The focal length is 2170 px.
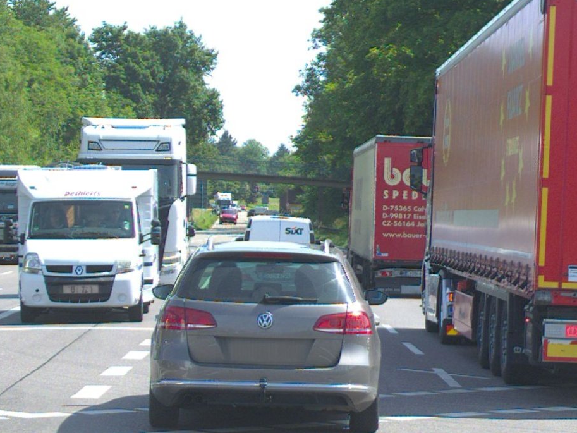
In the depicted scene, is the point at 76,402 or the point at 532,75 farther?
the point at 532,75

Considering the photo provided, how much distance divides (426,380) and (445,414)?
4380mm

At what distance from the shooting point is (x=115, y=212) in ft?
134

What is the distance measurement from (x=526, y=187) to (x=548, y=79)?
1.46 meters

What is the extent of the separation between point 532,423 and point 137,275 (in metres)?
17.5

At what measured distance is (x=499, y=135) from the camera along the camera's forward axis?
25662 millimetres

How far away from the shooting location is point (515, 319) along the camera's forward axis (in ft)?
77.9

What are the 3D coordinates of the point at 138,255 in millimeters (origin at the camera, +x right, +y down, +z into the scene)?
(-2423, 614, 34960)

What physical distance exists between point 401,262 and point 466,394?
3320cm

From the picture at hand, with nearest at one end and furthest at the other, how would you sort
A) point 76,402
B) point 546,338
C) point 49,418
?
point 49,418 → point 76,402 → point 546,338

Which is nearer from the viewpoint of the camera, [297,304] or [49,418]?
[297,304]

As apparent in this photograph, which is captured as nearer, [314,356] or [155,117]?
[314,356]

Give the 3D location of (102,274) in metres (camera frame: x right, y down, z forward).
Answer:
(-2.99, 0.91, 34.74)

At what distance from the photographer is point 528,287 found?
72.4 ft

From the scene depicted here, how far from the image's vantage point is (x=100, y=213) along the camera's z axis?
4066 cm

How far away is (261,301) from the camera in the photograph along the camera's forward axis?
1545 cm

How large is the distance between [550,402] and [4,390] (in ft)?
16.6

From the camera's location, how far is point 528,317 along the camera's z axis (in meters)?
22.4

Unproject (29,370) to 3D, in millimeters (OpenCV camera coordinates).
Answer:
(-2717, 1605, 22729)

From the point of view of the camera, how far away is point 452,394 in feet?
68.7

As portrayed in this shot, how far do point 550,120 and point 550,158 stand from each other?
0.75 meters

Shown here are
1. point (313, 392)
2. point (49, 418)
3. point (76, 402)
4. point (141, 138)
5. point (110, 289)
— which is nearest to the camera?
point (313, 392)

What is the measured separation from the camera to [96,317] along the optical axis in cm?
3467
